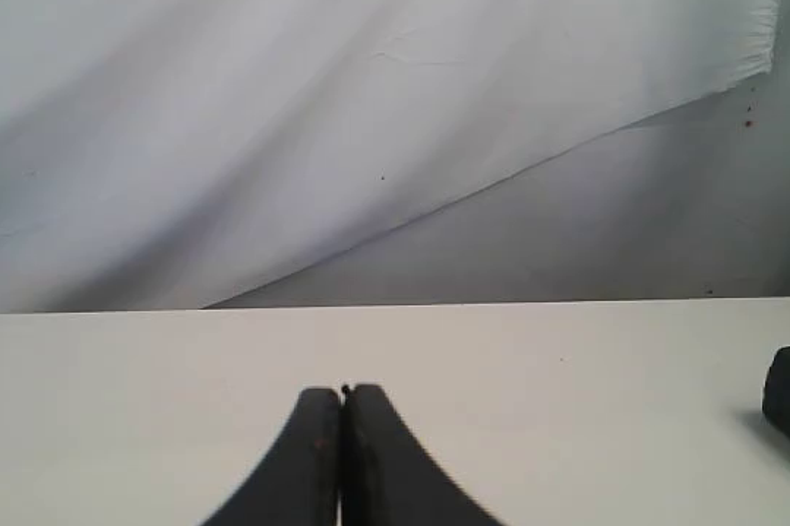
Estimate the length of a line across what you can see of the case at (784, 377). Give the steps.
Physical size ≈ 6.2 cm
Opposite edges: (784, 348), (784, 433)
Size in the image = 433 - 348 = 85 px
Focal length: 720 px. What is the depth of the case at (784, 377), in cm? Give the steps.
Depth = focal length × physical size / size in the image = 720 × 6.2 / 85 = 52.5 cm
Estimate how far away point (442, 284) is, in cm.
102.9
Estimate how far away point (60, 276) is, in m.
0.88
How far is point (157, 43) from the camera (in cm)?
81.3
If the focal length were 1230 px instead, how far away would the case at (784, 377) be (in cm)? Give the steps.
Depth = focal length × physical size / size in the image = 1230 × 6.2 / 85 = 89.7 cm
